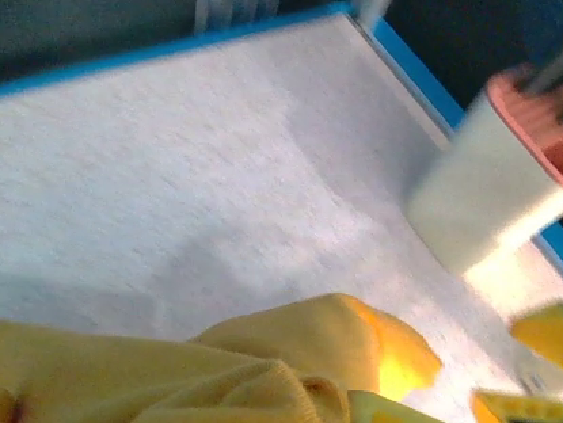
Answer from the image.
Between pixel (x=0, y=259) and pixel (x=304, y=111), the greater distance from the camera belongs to pixel (x=304, y=111).
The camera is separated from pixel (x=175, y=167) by 58.2 cm.
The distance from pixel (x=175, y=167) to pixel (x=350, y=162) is 20.8 cm.
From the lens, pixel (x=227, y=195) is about 57.8 cm away.
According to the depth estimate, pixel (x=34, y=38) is 57.5 cm from the camera.
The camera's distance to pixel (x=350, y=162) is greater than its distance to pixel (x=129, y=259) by 12.8 cm.
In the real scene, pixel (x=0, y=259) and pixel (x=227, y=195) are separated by 21.7 cm, point to point.
